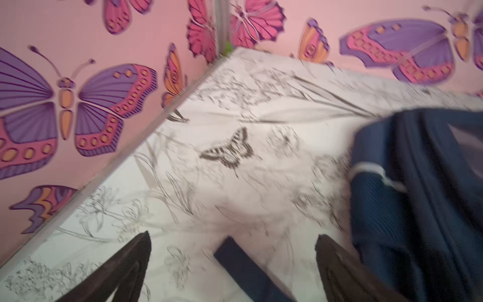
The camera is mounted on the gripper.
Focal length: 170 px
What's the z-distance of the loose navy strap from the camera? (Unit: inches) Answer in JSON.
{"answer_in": 6.8}
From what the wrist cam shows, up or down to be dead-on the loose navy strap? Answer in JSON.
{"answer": "down"}
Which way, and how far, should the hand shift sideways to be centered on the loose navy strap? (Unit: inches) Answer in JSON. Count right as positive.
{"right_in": 0.4}
